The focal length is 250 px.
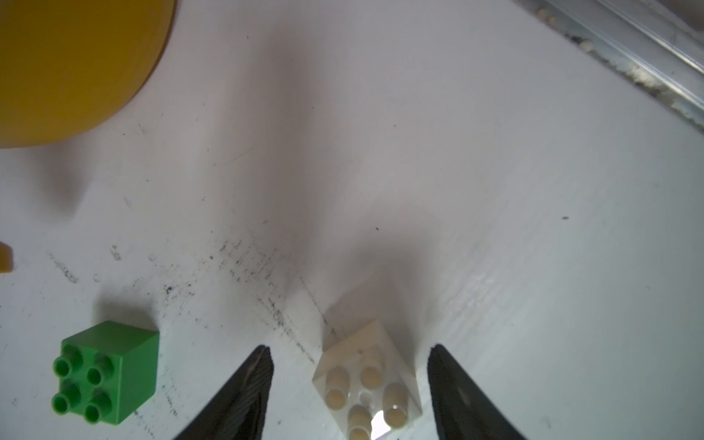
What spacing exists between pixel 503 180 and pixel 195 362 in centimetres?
16.5

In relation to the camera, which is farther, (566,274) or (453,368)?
(566,274)

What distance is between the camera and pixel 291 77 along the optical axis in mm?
111

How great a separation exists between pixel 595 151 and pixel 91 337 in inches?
9.16

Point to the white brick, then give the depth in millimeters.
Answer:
(367,381), 91 millimeters

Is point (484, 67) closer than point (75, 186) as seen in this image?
Yes

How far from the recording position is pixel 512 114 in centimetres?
10.0

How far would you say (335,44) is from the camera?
10.8 centimetres

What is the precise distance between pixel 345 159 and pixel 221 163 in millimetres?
60

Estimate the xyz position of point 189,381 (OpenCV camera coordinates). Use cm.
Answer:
(-8.2, 7.8, 12.6)

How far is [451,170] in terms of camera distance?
0.10 m

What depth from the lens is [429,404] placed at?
0.11 meters

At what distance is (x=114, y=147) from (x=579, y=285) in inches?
8.68

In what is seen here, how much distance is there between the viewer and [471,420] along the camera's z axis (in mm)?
64

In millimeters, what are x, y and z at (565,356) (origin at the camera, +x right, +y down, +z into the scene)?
(90, 54, 103)

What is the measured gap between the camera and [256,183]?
116mm

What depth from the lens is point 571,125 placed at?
3.85 inches

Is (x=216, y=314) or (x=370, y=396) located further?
(x=216, y=314)
